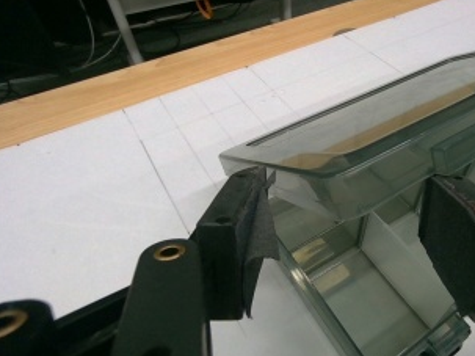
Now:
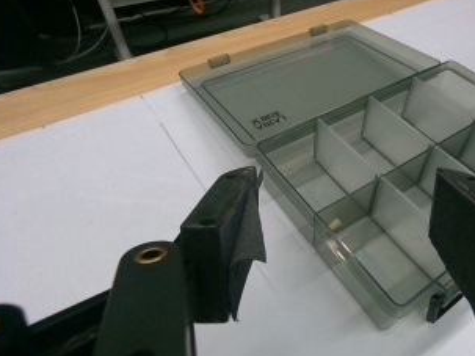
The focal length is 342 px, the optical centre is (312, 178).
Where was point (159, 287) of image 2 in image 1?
on the gripper
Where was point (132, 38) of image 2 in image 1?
[145, 44]
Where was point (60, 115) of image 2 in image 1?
[42, 130]
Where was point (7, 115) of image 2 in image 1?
out of view
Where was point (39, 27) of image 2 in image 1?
[55, 35]
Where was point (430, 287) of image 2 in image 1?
[416, 348]
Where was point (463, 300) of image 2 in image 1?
[461, 350]
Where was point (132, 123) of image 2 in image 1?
[111, 140]
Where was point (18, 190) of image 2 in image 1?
out of view
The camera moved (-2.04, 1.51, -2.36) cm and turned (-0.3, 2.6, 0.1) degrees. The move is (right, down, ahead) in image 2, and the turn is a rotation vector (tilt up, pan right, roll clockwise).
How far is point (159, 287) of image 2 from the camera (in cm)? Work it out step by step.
Match in image 1: it moves with the camera, so can't triangulate
Depth by eye ≈ 5.8 cm
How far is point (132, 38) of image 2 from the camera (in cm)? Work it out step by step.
Match in image 1: (145, 44)
Lens distortion: small
Without the rotation = (145, 44) rotated by (0.3, -2.6, -0.1) degrees = (125, 39)
Shift in x = 125 − 132 = -7 px, too small to triangulate
Depth by eye ≈ 165.4 cm
